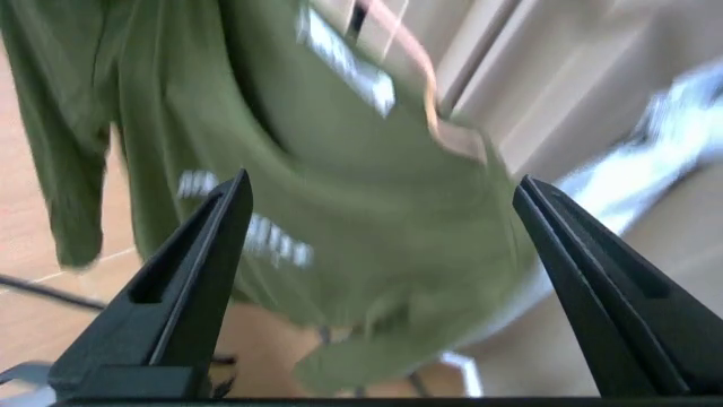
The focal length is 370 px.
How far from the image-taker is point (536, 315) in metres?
0.877

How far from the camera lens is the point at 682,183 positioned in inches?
21.18

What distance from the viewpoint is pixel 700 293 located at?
1.883 ft

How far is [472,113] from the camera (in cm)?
77.0
